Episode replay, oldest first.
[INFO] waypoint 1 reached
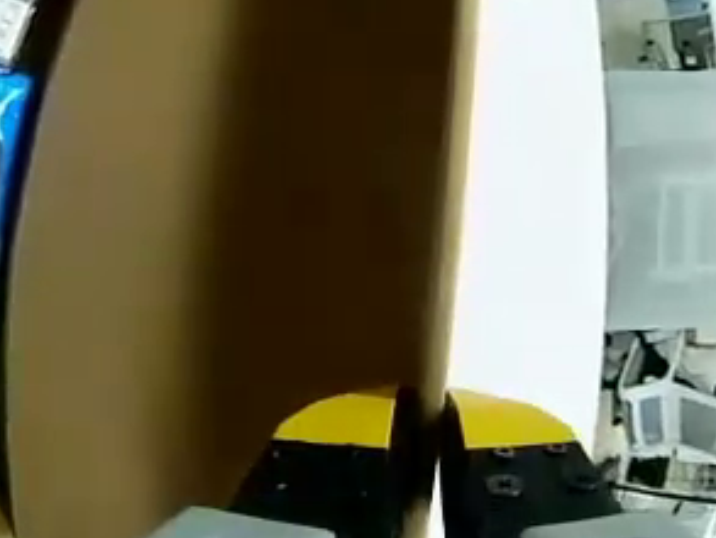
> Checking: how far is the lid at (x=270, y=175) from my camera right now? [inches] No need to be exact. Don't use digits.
six inches
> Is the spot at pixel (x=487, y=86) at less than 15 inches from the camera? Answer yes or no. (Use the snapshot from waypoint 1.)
no
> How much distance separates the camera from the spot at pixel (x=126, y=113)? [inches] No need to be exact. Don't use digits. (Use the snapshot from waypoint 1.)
seven inches
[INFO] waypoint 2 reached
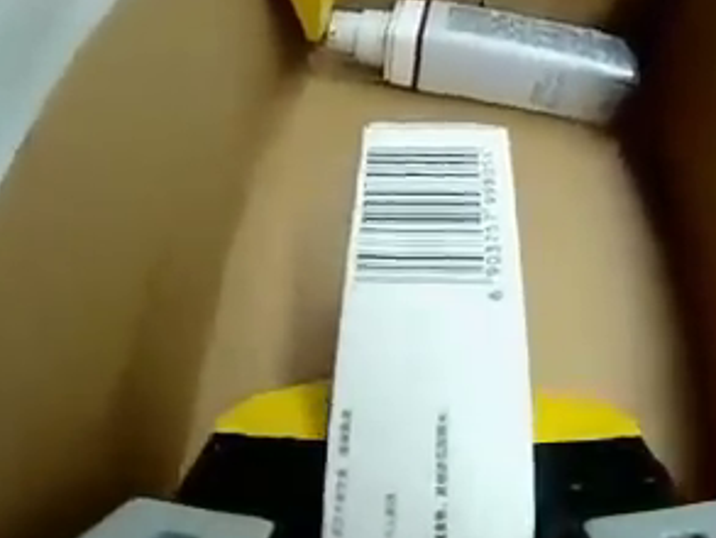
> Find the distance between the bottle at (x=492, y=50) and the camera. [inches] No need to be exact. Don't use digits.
six inches
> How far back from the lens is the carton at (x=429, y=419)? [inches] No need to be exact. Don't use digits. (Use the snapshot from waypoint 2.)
three inches
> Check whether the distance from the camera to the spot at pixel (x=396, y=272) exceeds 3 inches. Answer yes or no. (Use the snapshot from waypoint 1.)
yes
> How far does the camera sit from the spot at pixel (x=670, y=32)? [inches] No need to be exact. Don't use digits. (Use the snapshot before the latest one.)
one hundred twelve inches
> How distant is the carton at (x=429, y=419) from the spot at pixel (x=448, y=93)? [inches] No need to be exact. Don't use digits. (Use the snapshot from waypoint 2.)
five inches
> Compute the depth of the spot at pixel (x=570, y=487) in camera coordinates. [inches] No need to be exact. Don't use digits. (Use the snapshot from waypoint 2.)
three inches
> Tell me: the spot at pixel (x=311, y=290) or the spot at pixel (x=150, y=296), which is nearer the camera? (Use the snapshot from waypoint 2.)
the spot at pixel (x=150, y=296)
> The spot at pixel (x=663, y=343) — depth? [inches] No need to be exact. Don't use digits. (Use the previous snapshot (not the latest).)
seventy-eight inches
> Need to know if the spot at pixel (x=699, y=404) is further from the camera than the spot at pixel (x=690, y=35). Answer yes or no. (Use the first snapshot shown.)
no
